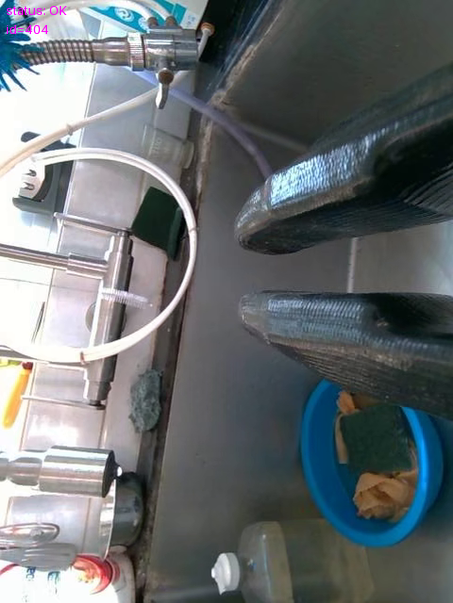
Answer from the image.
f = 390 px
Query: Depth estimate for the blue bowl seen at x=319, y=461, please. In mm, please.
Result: approx. 427 millimeters
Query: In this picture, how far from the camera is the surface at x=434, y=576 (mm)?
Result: approx. 325 millimeters
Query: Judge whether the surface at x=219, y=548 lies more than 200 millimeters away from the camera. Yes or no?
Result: yes
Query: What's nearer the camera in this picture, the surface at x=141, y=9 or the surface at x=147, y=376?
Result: the surface at x=141, y=9
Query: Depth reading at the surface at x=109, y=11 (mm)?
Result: approx. 399 millimeters
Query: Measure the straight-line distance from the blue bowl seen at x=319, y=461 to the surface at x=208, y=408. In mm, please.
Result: approx. 145 millimeters
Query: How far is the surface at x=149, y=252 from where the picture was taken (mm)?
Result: approx. 459 millimeters
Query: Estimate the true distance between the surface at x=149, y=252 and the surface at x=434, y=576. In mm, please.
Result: approx. 427 millimeters
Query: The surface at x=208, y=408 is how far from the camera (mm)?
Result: approx. 403 millimeters
